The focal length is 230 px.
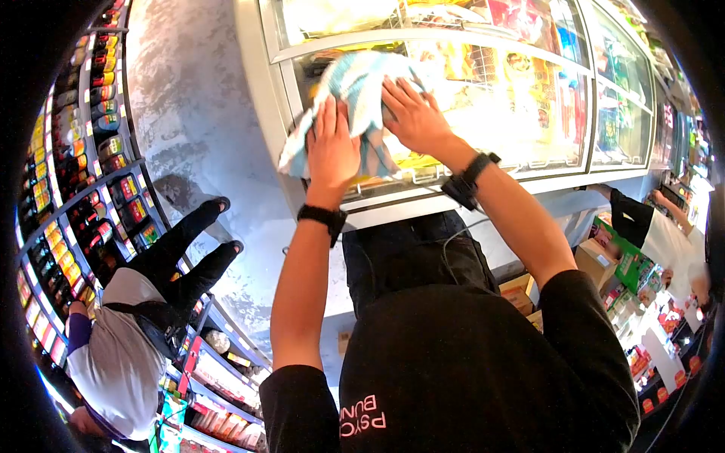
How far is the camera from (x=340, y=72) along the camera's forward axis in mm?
305

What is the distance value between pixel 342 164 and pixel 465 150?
18.7 cm

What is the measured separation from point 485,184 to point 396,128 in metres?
0.179

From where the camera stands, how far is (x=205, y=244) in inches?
52.10

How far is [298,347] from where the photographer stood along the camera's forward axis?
0.262 m

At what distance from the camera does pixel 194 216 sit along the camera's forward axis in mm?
891

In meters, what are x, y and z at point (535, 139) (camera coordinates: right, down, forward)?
(0.541, -0.339, 0.561)

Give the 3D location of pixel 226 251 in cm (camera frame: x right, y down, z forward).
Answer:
(-86.8, 5.1, 121.6)

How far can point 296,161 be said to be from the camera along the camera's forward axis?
15.43 inches

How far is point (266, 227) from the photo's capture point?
1401 millimetres

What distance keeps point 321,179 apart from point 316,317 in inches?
7.85

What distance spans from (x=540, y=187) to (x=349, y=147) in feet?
2.441

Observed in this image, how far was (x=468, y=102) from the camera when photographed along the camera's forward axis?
1.942 feet

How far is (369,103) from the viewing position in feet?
1.094

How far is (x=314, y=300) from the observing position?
289 mm

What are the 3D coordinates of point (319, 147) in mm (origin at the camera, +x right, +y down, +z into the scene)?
(-85, -159, 360)
